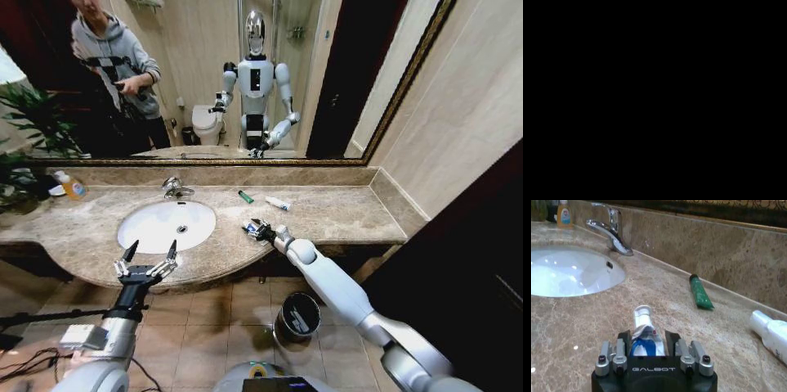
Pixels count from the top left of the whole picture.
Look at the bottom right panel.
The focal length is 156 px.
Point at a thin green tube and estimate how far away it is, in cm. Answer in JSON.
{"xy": [700, 293], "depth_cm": 33.5}
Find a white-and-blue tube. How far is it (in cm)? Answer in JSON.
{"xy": [643, 335], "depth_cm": 19.5}
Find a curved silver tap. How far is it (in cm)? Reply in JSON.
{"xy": [609, 229], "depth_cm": 56.5}
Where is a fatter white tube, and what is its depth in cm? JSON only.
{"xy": [774, 336], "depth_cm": 22.0}
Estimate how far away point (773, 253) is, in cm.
33.1
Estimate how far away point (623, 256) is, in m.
0.575
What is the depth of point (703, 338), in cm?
24.2
